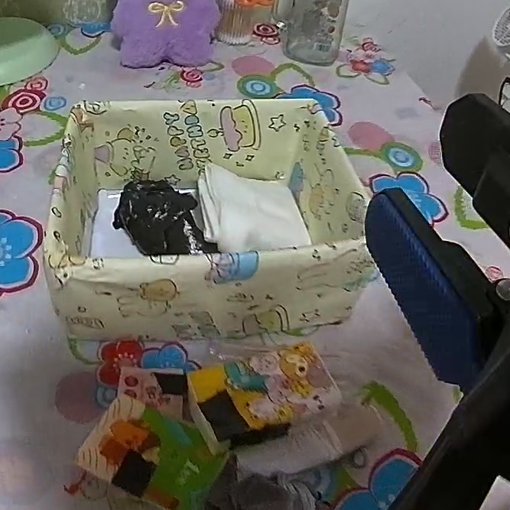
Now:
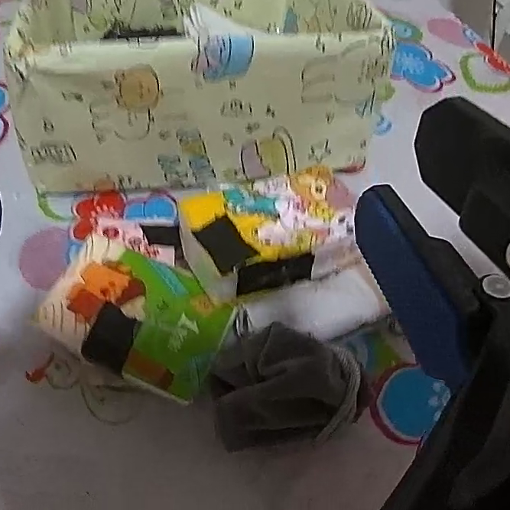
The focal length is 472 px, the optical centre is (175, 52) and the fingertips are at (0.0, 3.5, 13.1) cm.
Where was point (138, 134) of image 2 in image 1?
[157, 313]
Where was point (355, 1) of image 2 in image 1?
[355, 191]
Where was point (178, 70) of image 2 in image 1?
[193, 280]
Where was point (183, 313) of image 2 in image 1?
[188, 459]
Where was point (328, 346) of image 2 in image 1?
[293, 490]
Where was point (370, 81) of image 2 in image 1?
[358, 271]
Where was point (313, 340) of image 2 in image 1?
[281, 488]
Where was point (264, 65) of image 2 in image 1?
[267, 273]
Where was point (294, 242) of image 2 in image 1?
[277, 415]
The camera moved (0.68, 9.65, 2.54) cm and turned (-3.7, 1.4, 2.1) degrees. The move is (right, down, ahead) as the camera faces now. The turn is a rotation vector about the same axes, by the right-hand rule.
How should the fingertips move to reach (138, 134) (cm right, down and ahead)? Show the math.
In image 1: (157, 313)
Lens distortion: too large to triangulate
Depth ≈ 22.9 cm
Right of the camera = (x - centre x) × depth / focal length = (138 - 175) × 22.9 / 472 = -1.8 cm
Down from the camera = (y - centre y) × depth / focal length = (134 - 52) × 22.9 / 472 = 4.0 cm
Offset = (right, down, depth) - fingertips = (-1.8, 4.0, 22.9) - (0.0, 3.5, 13.1) = (-1.8, 0.5, 9.8) cm
Between the fingers? no
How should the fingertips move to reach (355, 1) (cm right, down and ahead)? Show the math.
In image 1: (355, 191)
Lens distortion: too large to triangulate
Depth ≈ 26.0 cm
Right of the camera ≈ 10.5 cm
Down from the camera ≈ -2.9 cm
Offset = (right, down, depth) - fingertips = (10.5, -2.9, 26.0) - (0.0, 3.5, 13.1) = (10.5, -6.4, 12.9) cm
Between the fingers? no
